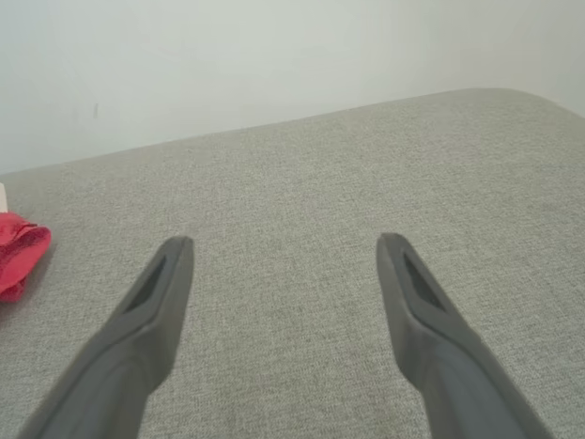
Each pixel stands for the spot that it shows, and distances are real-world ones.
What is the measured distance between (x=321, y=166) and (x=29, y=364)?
0.219 meters

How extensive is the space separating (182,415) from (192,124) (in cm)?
46.8

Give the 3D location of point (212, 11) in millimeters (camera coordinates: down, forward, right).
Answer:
(-240, 537, -91)

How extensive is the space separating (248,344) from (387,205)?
5.04 inches

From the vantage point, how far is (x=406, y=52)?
58.5 centimetres

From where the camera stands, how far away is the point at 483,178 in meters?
0.300

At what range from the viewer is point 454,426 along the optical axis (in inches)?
2.65

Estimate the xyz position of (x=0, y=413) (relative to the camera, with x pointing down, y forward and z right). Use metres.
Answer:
(0.083, 0.191, -0.125)

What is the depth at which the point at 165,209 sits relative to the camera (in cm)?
30.9

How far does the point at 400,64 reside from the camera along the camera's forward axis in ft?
1.944

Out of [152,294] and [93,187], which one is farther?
[93,187]

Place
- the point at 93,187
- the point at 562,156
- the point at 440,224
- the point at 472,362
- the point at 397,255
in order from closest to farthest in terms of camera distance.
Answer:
the point at 472,362
the point at 397,255
the point at 440,224
the point at 562,156
the point at 93,187

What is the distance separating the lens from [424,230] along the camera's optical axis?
25.8cm

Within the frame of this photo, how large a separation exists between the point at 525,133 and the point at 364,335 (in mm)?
245

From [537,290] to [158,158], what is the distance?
1.024 feet

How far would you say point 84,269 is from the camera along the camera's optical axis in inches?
10.35

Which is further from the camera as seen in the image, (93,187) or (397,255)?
(93,187)

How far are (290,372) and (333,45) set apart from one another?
474 millimetres

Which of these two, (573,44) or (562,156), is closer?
(562,156)

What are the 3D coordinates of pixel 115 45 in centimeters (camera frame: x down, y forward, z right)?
(-20.2, 54.1, -20.6)

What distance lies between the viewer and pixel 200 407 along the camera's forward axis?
7.24 inches

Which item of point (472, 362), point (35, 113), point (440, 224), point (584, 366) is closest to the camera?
point (472, 362)

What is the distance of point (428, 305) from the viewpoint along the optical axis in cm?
8.5
